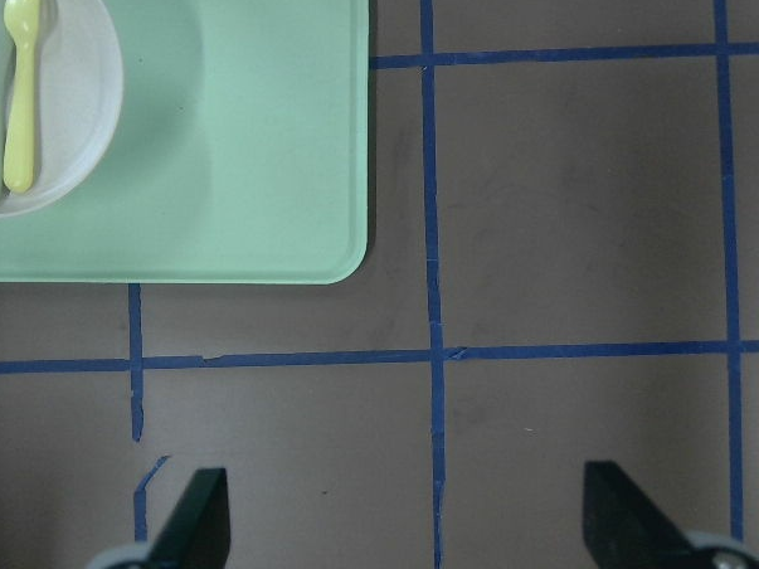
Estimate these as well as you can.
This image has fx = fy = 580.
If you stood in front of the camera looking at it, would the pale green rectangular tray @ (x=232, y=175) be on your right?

yes

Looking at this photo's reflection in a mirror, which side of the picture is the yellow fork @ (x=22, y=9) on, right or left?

right

